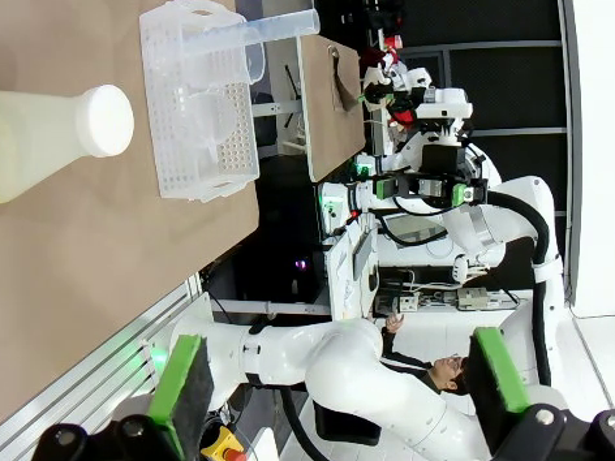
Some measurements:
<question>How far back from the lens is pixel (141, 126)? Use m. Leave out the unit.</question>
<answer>0.620</answer>
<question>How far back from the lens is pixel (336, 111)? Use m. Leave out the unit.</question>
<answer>2.222</answer>
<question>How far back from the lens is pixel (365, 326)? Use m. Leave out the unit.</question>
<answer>0.846</answer>
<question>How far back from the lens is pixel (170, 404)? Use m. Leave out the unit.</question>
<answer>0.110</answer>
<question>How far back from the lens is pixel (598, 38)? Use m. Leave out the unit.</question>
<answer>3.784</answer>
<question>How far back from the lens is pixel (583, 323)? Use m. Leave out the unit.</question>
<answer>4.180</answer>
